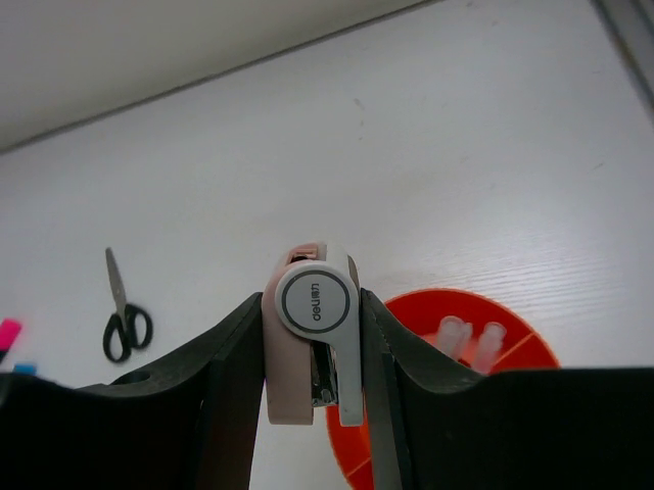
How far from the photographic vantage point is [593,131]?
0.37m

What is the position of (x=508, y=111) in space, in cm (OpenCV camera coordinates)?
(18.2, -13.8, 40.6)

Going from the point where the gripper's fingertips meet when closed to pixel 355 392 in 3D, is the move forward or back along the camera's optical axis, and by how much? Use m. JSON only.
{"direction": "back", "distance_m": 0.018}

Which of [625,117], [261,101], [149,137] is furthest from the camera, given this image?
[149,137]

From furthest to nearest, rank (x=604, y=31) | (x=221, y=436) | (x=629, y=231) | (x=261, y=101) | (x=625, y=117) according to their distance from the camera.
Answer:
(x=261, y=101), (x=604, y=31), (x=625, y=117), (x=629, y=231), (x=221, y=436)

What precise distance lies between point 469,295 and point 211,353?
0.689 feet

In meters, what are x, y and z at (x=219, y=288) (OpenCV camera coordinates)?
(-0.120, 0.044, 0.441)

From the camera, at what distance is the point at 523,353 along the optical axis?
9.68 inches

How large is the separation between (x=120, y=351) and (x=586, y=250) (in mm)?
481

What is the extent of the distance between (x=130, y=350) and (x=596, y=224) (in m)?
0.48

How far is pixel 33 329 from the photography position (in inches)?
20.14

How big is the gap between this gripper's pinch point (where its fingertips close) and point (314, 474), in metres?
0.26

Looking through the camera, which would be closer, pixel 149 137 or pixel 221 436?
pixel 221 436

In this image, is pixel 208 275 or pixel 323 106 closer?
pixel 208 275

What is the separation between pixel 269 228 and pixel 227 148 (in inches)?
5.50

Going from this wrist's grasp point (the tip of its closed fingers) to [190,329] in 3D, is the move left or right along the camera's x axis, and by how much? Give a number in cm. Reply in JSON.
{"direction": "left", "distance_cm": 14.4}

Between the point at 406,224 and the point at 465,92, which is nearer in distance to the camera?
the point at 406,224

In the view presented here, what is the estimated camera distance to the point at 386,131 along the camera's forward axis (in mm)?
445

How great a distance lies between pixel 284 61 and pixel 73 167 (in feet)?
1.18

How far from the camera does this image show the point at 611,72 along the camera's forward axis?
386 mm

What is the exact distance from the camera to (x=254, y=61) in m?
0.56

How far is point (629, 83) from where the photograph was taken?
377mm

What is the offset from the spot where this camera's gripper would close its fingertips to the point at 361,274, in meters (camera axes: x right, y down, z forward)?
(0.037, 0.006, 0.245)

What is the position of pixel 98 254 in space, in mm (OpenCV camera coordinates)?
(-300, 9, 521)

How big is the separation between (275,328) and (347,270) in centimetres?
3.0

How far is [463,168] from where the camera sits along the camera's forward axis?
0.40 metres

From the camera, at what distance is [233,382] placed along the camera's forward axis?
0.291 feet
